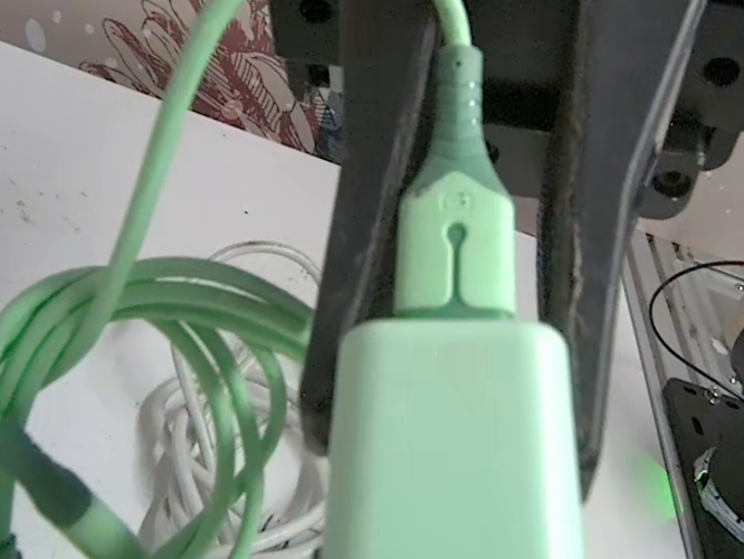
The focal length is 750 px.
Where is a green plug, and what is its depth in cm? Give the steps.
Location: (451, 452)
Edges: (330, 448), (575, 448)
Size in pixels = 575 - 330 = 245 px
Actual size ≈ 2.5 cm
Distance from the camera = focal length × actual size / size in pixels = 750 × 2.5 / 245 = 7.7 cm
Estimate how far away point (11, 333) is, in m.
0.13
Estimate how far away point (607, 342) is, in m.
0.09
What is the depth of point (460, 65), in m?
0.10
